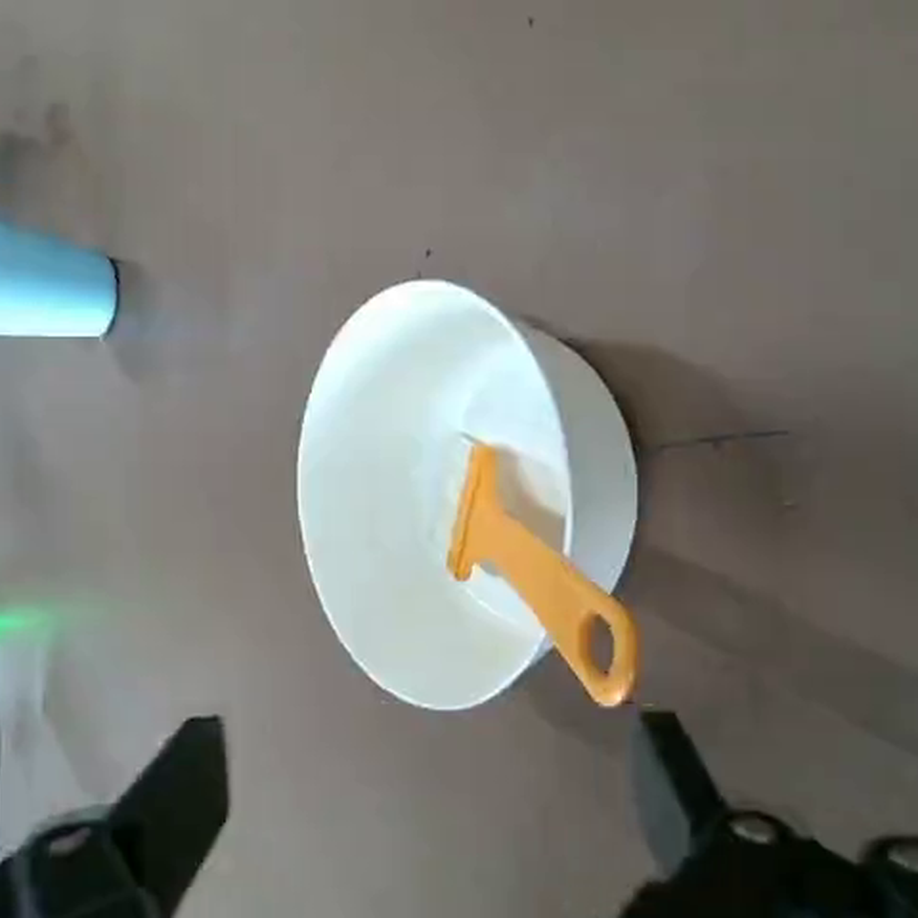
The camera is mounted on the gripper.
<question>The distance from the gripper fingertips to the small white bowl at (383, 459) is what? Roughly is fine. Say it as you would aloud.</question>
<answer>Twelve centimetres.</answer>
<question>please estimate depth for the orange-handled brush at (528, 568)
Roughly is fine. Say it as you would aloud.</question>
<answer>Eighteen centimetres.</answer>
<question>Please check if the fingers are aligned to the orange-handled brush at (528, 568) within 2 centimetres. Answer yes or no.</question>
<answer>No.</answer>
